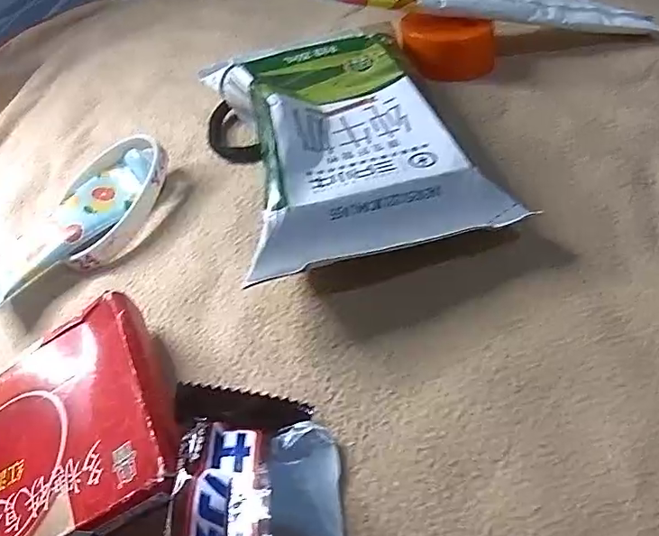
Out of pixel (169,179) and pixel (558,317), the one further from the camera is pixel (169,179).
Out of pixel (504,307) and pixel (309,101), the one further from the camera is pixel (309,101).
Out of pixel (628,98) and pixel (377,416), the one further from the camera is pixel (628,98).
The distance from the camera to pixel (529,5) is twenty-four centimetres.
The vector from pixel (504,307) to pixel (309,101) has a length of eleven centimetres.
